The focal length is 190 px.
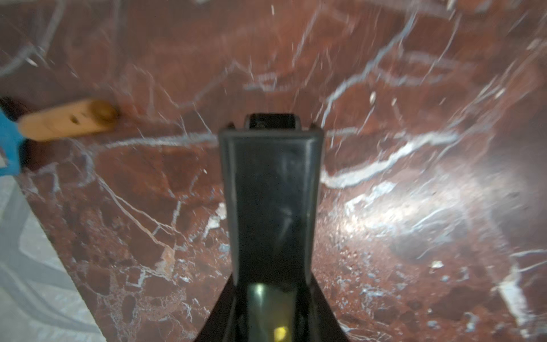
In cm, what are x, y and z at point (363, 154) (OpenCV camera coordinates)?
(6.3, -1.0, 13.1)

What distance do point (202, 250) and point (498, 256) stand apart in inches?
8.64

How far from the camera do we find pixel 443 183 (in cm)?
12.5

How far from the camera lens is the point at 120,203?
0.181 meters

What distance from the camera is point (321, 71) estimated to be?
0.414ft

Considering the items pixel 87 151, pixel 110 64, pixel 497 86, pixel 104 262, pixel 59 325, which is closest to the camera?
pixel 497 86

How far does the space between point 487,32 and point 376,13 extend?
0.198ft

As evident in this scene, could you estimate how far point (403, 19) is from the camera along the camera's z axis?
0.368 feet

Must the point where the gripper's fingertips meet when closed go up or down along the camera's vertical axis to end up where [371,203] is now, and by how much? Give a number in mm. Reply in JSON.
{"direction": "up", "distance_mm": 28}

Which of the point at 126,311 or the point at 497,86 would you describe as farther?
the point at 126,311

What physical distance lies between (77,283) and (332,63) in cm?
33.1

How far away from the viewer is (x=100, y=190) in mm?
182

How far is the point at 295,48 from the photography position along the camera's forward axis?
126mm

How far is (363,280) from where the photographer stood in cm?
14.9

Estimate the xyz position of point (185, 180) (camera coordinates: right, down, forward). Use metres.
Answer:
(-0.073, 0.009, 0.162)

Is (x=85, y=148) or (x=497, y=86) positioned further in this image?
(x=85, y=148)

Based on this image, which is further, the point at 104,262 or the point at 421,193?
the point at 104,262

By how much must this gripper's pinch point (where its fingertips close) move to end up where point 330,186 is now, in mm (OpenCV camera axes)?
(42, -39, 45)

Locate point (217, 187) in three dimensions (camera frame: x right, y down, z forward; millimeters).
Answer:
(-45, 14, 158)

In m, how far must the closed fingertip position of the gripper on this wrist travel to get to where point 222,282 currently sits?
0.104

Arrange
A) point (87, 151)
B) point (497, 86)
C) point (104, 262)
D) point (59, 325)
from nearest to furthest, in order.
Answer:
1. point (497, 86)
2. point (87, 151)
3. point (104, 262)
4. point (59, 325)

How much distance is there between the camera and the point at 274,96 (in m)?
0.135

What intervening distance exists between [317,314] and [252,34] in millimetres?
148

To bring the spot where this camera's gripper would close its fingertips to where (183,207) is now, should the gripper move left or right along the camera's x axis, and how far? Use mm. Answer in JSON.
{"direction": "left", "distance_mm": 78}

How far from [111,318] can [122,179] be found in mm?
162

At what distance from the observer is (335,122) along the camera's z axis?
5.15 inches

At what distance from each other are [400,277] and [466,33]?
0.153 m
